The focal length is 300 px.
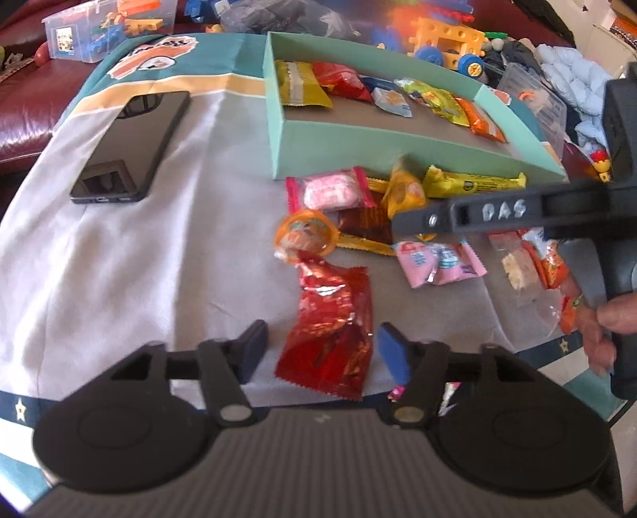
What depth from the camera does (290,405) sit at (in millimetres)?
148

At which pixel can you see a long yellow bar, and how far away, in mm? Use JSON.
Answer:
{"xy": [473, 183], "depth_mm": 251}

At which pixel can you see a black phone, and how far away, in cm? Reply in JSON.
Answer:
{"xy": [131, 147], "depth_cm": 21.3}

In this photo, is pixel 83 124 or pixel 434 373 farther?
pixel 83 124

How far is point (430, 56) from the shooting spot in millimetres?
499

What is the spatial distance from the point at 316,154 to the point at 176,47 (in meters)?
0.38

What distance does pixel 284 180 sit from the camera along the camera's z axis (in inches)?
9.26

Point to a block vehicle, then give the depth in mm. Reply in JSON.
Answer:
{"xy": [450, 44], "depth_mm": 511}

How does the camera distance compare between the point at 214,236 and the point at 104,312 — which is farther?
the point at 214,236

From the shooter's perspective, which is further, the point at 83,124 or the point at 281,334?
the point at 83,124

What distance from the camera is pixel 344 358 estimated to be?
0.15 meters

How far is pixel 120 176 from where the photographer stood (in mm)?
195

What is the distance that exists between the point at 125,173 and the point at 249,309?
0.15m

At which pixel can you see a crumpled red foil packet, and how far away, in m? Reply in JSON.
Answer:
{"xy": [330, 339], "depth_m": 0.154}

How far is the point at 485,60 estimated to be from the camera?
818 mm

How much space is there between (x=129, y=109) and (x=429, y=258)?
333 mm

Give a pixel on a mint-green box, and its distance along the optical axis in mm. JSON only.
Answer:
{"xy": [358, 135], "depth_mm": 208}

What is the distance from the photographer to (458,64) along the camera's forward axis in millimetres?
535

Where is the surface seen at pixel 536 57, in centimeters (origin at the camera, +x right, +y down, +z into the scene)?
(90.4, -83.2, 77.2)

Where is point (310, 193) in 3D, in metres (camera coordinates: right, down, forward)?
(-0.008, -0.046, 0.217)

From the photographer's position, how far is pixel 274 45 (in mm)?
318

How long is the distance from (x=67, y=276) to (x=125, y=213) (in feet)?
0.22
